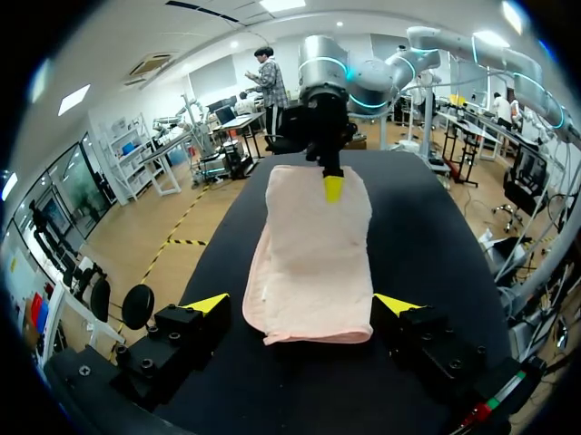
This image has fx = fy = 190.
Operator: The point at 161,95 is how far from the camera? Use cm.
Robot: 273.0 cm
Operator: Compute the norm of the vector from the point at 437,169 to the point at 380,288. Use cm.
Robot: 222.9 cm
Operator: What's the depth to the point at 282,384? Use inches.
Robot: 8.0 in
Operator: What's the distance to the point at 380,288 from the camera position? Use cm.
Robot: 30.0 cm
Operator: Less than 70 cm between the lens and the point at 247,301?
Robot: Yes
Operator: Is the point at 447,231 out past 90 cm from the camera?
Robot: No
